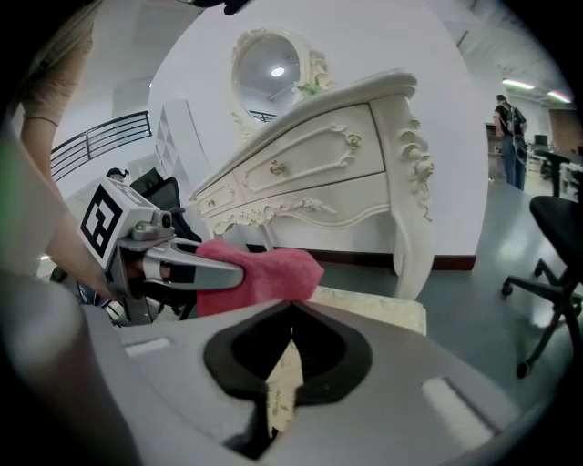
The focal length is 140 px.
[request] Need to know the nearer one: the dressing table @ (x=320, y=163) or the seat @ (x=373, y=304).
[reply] seat
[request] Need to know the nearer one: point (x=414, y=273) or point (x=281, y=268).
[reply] point (x=281, y=268)
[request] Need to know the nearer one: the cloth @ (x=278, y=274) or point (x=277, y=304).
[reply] point (x=277, y=304)
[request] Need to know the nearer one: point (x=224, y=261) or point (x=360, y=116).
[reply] point (x=224, y=261)
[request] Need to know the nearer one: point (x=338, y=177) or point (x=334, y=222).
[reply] point (x=338, y=177)
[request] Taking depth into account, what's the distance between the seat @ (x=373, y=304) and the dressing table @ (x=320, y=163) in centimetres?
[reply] 26.9
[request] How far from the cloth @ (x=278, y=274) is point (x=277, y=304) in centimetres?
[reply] 7.2
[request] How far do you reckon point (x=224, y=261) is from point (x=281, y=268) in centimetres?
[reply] 7.0
